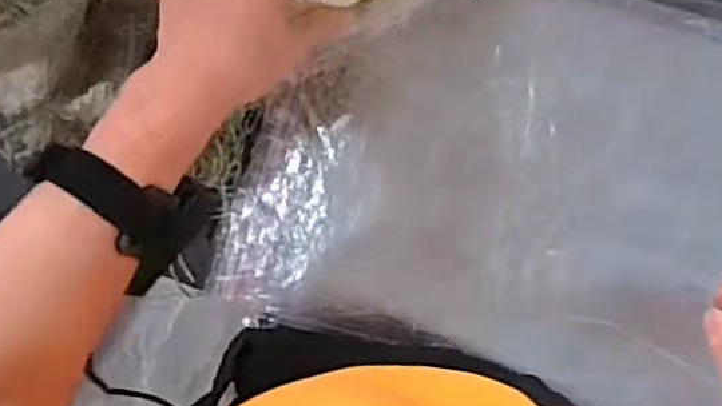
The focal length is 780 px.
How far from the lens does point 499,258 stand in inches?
21.53

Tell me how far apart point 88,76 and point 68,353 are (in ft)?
0.633

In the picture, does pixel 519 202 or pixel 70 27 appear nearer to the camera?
pixel 70 27

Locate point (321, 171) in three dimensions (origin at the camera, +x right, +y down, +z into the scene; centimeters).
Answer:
(-2.7, -2.2, 56.2)

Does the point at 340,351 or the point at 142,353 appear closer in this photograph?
the point at 340,351

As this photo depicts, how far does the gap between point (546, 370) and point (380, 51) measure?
0.828ft

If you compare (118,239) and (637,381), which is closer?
(118,239)

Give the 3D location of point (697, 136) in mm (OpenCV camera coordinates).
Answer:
(237, -47, 534)

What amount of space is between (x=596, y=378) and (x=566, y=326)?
0.042 metres

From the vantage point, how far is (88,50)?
1.592 feet

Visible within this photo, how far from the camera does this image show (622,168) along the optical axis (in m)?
0.541

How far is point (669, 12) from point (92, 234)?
1.352ft

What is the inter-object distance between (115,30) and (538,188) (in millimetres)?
295

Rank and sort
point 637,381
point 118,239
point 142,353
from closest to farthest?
1. point 118,239
2. point 637,381
3. point 142,353

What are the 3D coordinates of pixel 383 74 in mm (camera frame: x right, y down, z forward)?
(17, -91, 558)

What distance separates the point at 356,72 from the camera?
562mm

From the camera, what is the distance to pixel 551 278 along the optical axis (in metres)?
0.541

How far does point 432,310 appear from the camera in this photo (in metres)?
0.541

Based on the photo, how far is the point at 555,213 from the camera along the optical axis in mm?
546

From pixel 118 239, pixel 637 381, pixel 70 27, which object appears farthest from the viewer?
pixel 637 381

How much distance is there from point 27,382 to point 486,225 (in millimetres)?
312

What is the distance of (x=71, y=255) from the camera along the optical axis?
371mm

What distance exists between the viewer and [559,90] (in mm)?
548
